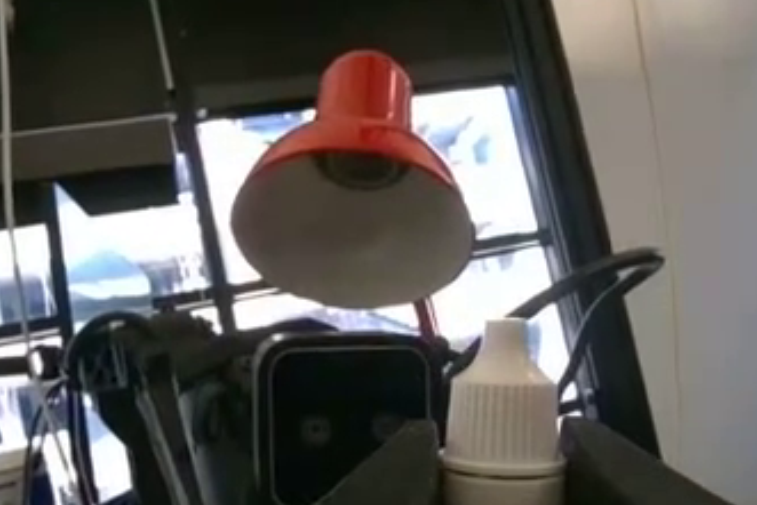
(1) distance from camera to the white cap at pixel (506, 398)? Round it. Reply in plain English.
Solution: From where the picture was taken, the white cap at pixel (506, 398) is about 9cm away.
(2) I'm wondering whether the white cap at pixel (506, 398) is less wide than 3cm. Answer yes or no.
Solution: Yes.
